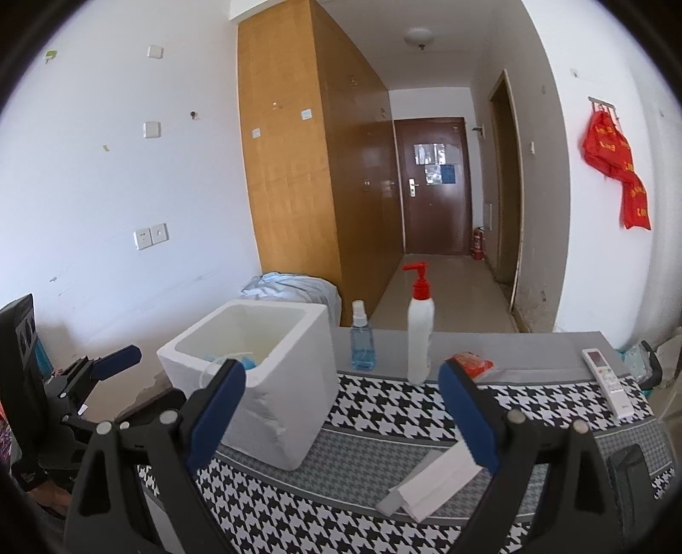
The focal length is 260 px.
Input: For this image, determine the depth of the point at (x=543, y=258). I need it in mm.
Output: Roughly 1260mm.
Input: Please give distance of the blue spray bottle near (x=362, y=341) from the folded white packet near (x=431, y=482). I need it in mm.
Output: Roughly 265mm.
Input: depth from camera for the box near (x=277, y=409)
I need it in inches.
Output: Roughly 9.4in.
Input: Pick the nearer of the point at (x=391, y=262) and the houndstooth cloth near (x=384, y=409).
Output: The houndstooth cloth near (x=384, y=409).
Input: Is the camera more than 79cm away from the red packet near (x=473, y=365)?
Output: No.
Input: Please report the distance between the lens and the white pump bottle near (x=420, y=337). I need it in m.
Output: Roughly 0.370m.
